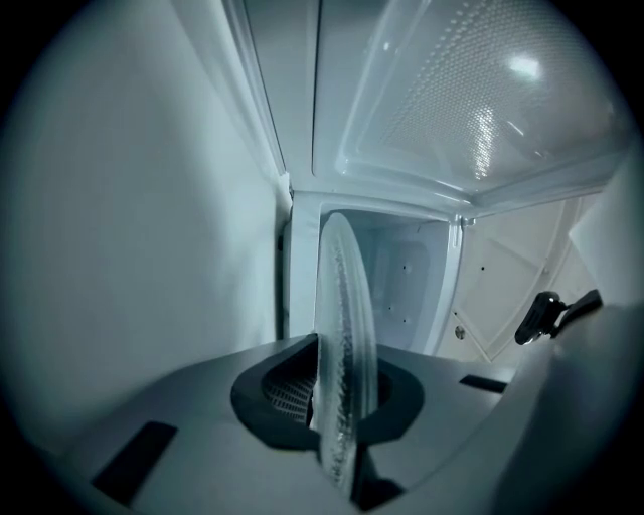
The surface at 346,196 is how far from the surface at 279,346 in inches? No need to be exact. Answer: About 6 in.
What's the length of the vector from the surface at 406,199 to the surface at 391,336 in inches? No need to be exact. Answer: About 12 in.
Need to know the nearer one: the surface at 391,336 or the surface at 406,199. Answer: The surface at 406,199.
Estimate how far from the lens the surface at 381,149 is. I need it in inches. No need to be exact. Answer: About 3 in.
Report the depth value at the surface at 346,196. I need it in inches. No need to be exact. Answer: About 6 in.
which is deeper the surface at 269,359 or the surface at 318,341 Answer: The surface at 318,341.
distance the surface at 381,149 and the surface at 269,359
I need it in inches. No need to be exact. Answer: About 6 in.
